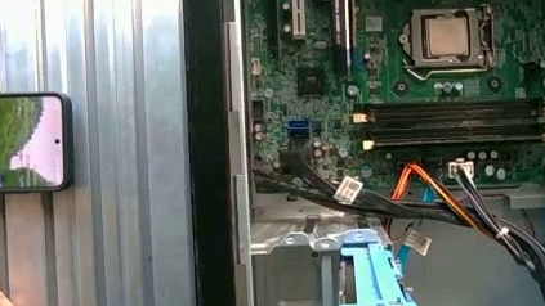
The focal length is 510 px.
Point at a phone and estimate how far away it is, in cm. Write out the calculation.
Position in the image: (1, 140)
Edge pixels: (4, 93), (4, 190)
Apparent span = 190 - 93 = 97 px
True span ≈ 7.8 cm
Distance = focal length · true span / apparent span = 510 · 7.8 / 97 = 41.0 cm
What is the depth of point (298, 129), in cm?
39.6
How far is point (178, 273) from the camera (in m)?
0.416
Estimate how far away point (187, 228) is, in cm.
41.6
